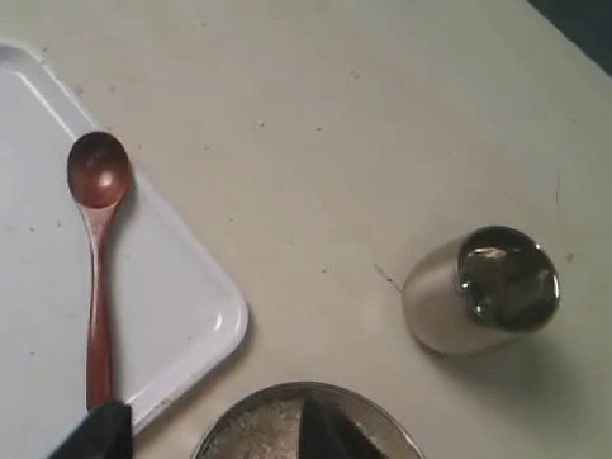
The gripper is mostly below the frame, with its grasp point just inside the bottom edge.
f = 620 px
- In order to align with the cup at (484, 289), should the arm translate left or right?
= right
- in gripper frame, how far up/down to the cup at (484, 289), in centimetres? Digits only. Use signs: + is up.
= -6.9
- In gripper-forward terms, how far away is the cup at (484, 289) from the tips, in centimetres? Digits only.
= 25.6
